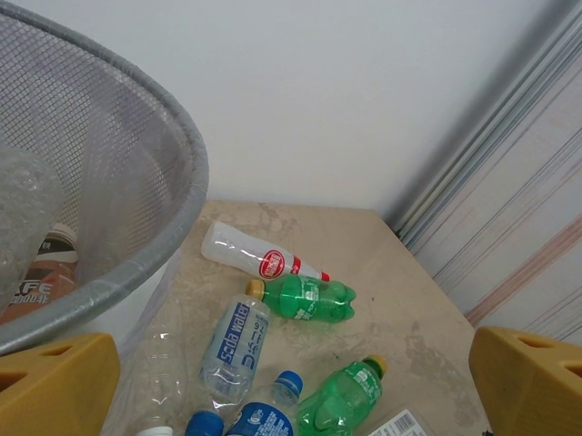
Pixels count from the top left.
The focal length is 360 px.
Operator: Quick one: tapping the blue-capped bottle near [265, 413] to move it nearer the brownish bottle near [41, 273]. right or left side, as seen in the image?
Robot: right
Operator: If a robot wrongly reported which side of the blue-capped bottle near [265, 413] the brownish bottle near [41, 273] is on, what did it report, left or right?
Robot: right
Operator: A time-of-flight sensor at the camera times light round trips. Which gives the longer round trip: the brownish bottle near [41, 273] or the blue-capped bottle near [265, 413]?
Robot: the blue-capped bottle
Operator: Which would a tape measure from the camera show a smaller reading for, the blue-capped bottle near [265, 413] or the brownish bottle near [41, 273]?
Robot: the brownish bottle
